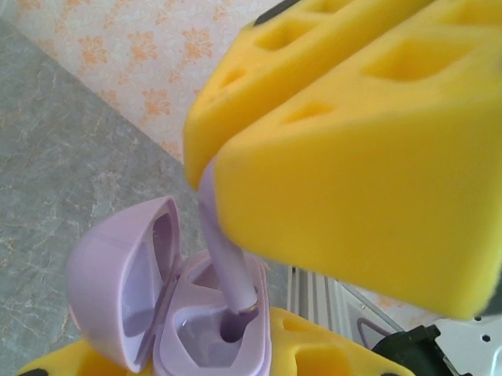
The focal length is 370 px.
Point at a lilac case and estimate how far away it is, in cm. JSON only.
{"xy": [113, 278], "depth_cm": 5.7}
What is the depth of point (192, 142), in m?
0.062
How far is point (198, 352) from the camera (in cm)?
6.6
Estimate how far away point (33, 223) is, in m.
0.344
